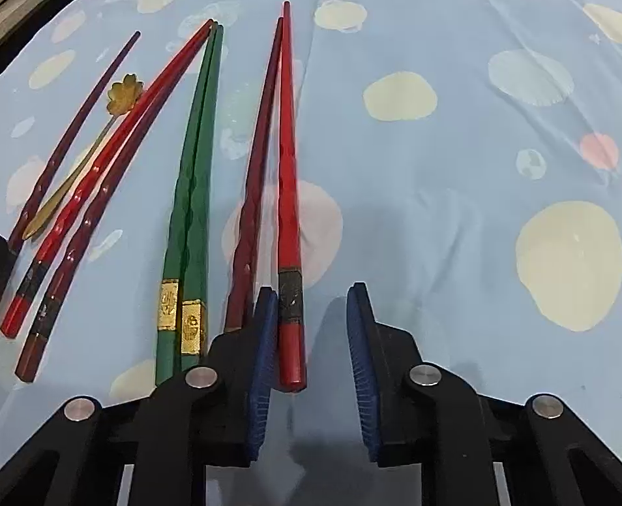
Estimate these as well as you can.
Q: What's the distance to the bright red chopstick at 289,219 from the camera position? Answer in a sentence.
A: The estimated depth of the bright red chopstick at 289,219 from the camera is 0.145 m.
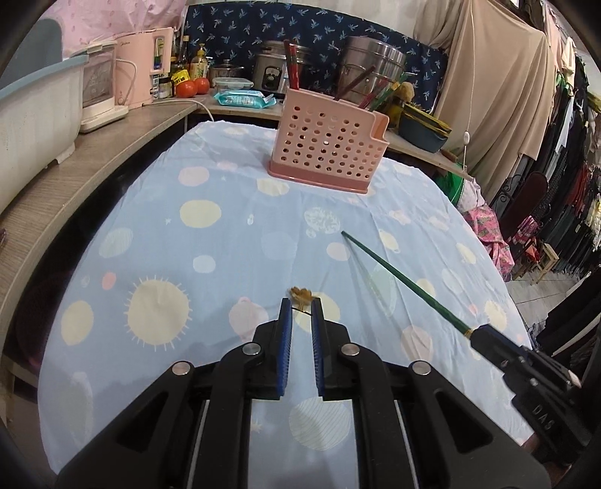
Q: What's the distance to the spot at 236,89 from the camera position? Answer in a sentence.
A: The estimated depth of the spot at 236,89 from the camera is 0.672 m.
